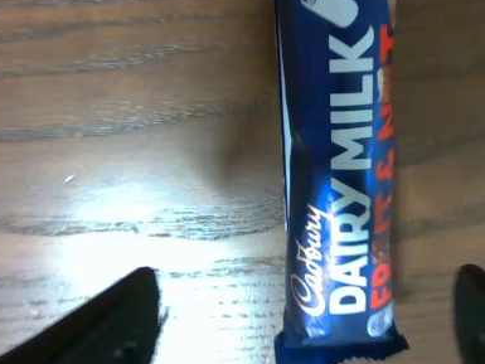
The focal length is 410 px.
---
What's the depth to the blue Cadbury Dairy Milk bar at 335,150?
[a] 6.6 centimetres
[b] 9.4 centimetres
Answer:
b
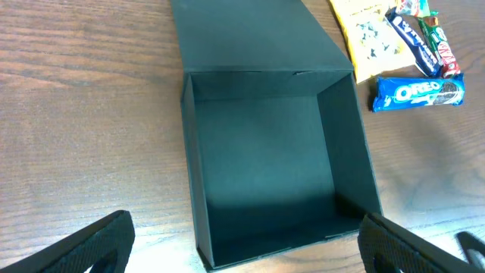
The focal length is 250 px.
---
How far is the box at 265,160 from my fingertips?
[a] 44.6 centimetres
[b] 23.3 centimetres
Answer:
b
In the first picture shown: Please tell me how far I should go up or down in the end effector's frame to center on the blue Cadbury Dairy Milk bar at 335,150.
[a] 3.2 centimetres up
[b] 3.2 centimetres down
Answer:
a
